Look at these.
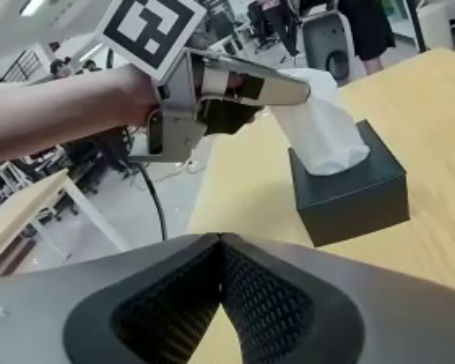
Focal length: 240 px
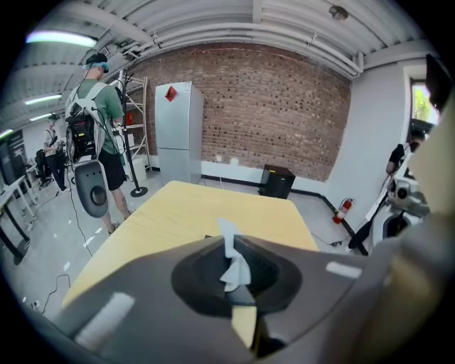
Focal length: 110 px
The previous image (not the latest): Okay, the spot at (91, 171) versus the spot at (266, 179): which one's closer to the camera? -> The spot at (266, 179) is closer.
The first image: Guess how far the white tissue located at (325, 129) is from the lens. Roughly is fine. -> Approximately 9 in.
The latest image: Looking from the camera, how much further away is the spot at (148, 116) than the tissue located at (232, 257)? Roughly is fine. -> It's 62 in deeper.
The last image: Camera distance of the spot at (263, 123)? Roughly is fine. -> Roughly 63 in from the viewpoint.
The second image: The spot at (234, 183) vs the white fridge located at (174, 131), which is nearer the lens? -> The white fridge located at (174, 131) is in front.
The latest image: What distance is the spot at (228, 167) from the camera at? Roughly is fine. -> Looks like 79 in.
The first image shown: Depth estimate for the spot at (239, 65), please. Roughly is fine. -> It's about 7 in away.
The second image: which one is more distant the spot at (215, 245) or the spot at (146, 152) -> The spot at (146, 152), by depth.
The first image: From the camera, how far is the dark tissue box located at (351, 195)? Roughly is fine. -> 9 in.
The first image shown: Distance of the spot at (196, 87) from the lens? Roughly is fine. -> Maybe 7 in.
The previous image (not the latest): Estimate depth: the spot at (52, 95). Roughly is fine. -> About 7 in from the camera.
